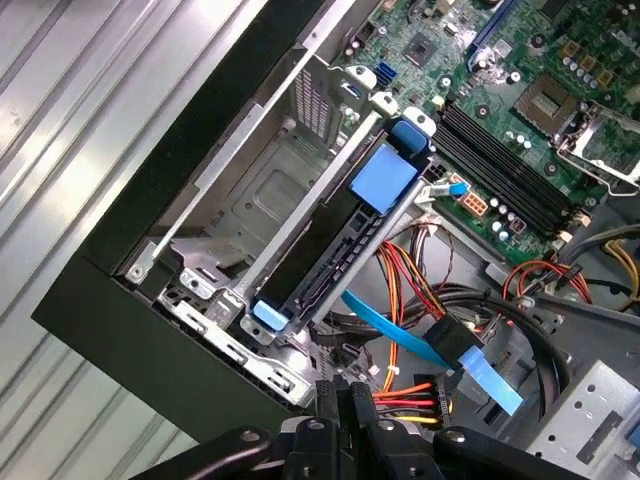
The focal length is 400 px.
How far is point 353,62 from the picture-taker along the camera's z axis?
1.058 feet

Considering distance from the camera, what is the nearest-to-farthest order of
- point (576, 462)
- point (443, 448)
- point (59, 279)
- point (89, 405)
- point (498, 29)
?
point (443, 448), point (59, 279), point (576, 462), point (498, 29), point (89, 405)

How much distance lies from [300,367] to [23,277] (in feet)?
0.959

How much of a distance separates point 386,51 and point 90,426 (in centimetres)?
41.2

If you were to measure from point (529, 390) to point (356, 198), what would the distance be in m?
0.248

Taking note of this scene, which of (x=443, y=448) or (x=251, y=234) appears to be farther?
(x=251, y=234)

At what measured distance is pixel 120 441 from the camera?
34.9 centimetres

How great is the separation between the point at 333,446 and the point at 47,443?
37.3cm

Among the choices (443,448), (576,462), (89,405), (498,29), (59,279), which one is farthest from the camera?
(89,405)

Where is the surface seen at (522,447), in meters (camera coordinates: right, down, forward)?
(0.099, 0.099, 0.191)

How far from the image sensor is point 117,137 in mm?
338

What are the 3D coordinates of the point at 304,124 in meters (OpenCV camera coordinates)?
(-0.013, -0.097, 0.319)

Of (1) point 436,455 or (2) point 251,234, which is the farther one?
(2) point 251,234

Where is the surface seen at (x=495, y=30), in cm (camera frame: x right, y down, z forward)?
(14.5, -17.8, 32.4)

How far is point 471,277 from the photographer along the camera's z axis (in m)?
0.344

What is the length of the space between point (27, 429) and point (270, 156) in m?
0.323

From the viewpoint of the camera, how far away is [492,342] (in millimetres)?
292

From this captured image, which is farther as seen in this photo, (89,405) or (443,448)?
(89,405)

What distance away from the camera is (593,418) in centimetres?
18.8

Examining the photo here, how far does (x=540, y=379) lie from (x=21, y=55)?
464 millimetres

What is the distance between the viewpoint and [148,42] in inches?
13.19

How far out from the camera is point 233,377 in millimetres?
174

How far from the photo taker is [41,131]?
33.5cm
